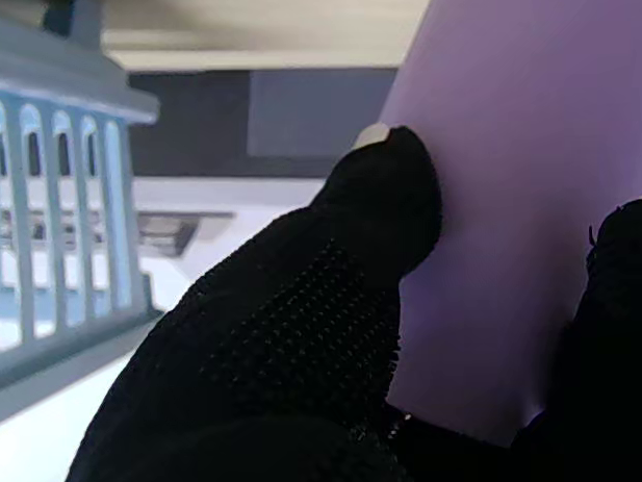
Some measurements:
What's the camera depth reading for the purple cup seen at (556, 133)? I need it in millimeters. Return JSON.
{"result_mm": 103}
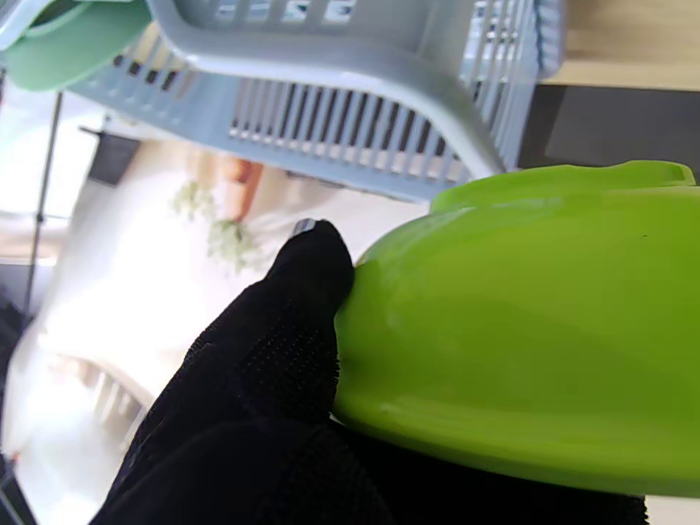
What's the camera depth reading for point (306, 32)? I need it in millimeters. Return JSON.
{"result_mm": 155}
